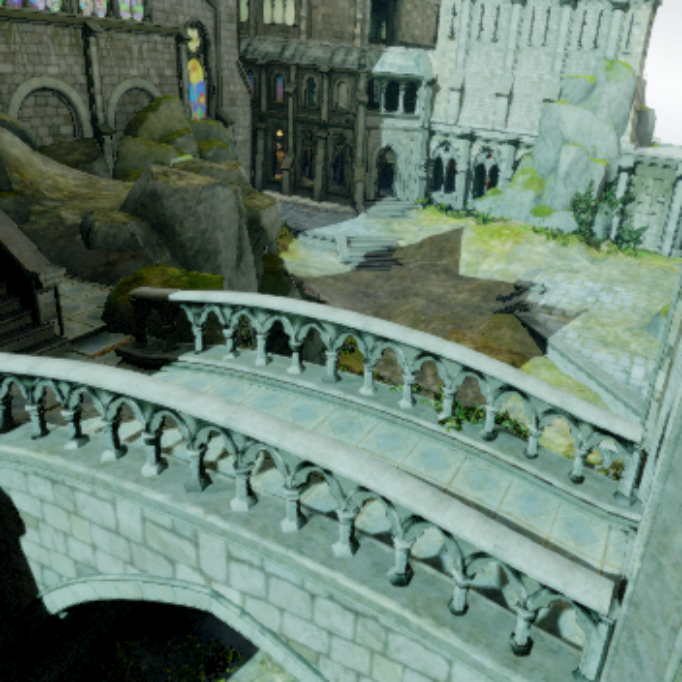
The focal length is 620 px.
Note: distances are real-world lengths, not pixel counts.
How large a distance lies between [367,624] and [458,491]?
7.47 ft

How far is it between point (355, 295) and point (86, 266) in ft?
60.2

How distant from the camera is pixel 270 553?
22.8 feet

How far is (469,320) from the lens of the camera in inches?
1147

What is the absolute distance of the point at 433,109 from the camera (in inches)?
1668

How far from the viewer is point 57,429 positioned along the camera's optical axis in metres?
9.22

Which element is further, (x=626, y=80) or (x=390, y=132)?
(x=390, y=132)

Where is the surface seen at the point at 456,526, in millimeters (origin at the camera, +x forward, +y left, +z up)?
(5846, -1118, -1735)

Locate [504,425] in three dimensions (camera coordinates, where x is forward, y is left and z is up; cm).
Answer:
(918, -251, -125)

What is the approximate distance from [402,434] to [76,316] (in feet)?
25.8

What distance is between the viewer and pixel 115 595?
912 centimetres

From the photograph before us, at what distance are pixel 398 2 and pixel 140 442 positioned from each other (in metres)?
42.5

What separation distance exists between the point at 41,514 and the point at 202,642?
619 cm

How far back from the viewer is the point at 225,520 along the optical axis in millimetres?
7247

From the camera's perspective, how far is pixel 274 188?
4703 centimetres

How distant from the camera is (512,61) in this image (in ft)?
127

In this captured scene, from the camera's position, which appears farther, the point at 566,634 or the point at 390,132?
the point at 390,132

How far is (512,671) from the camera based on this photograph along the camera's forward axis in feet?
19.4

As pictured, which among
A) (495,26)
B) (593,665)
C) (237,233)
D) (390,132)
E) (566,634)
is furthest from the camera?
(390,132)

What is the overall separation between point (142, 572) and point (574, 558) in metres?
5.58

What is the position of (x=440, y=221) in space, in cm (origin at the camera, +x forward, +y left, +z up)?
(4089, -687, 811)

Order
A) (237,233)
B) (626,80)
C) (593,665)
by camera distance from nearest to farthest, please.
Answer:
(593,665)
(237,233)
(626,80)

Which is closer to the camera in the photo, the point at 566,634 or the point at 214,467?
the point at 566,634
